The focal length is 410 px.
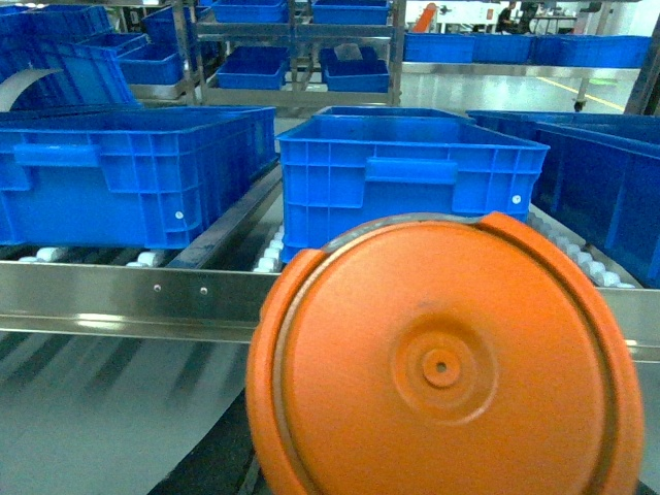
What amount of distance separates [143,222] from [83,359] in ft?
1.628

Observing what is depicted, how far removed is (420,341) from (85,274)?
52.0 cm

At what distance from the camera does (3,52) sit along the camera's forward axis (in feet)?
3.014

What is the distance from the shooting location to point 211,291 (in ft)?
1.623

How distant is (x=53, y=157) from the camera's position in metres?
0.513

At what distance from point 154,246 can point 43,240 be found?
0.161 meters

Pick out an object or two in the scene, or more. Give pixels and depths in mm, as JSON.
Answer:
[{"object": "orange cap", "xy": [449, 365], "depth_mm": 76}]

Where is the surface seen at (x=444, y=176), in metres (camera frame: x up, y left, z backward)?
(0.093, -0.124, -0.482)

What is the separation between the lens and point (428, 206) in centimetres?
51.3

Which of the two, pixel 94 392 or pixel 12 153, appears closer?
pixel 12 153

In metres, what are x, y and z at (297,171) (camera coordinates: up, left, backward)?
(0.103, 0.050, -0.500)

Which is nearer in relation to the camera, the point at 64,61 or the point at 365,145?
the point at 365,145

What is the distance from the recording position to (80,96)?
1.078m

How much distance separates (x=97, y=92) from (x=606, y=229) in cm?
127.5

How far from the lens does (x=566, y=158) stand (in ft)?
2.460

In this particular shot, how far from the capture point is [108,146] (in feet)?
1.717

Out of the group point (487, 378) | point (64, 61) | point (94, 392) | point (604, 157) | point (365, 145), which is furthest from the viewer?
point (64, 61)

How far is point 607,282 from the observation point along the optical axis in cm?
56.0
